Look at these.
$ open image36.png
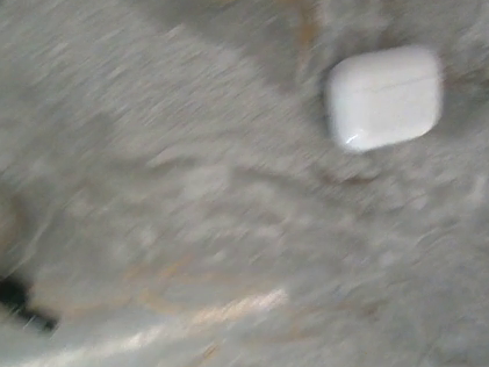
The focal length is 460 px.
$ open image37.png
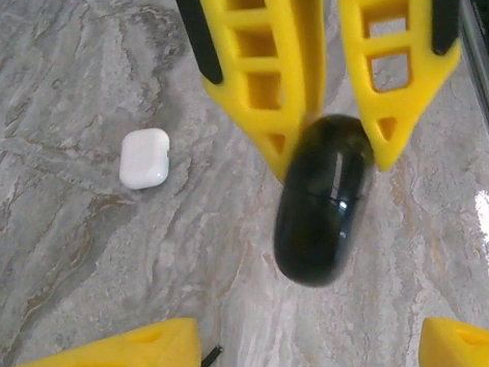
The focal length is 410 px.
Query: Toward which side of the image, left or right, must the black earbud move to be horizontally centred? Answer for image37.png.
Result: Left.
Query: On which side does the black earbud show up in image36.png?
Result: Left.
